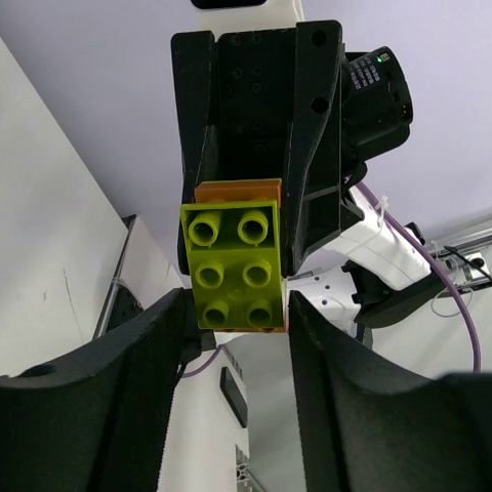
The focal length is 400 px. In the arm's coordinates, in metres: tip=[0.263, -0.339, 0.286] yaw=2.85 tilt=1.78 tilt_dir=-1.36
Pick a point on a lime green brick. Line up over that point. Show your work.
Lime green brick: pixel (230, 236)
Spot straight below the gripper: (234, 296)
Gap right in the image ≈ -0.024 m
Gap up in the image ≈ -0.007 m (as if seen from straight overhead; perspective puts the point's pixel above the landing spot)
Image right, in the arm's axes = (cos(yaw), sin(yaw)) = (cos(2.85), sin(2.85)) = (-0.958, 0.287)
Image up, in the arm's axes = (-sin(yaw), cos(yaw)) = (-0.287, -0.958)
Move = gap right * image right + gap up * image up = -0.024 * (-0.958, 0.287) + (-0.007) * (-0.287, -0.958) = (0.025, 0.000) m
Goal = tip + move = (0.263, -0.339) + (0.025, 0.000) = (0.288, -0.339) m
Distance to move = sqrt(0.025^2 + 0.000^2) = 0.025 m
Lined up to begin with (within 0.02 m)? 0.025 >= 0.02, so no
